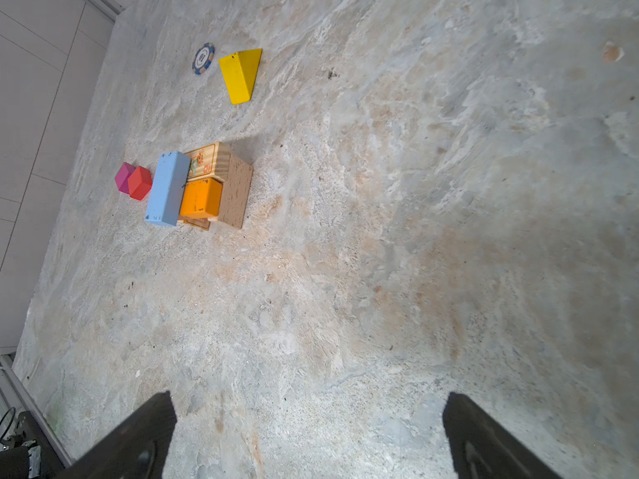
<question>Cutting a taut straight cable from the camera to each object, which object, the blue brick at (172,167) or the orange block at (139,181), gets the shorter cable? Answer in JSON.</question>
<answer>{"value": "the blue brick"}</answer>
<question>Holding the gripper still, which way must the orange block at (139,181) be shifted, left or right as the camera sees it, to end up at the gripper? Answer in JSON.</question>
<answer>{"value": "right"}</answer>
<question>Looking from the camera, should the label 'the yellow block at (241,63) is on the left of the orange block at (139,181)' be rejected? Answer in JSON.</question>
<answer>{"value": "yes"}</answer>
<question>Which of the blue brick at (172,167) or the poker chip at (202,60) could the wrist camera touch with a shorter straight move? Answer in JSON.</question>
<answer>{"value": "the blue brick"}</answer>
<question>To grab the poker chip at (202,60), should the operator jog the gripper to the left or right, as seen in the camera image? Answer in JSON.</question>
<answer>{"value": "left"}</answer>
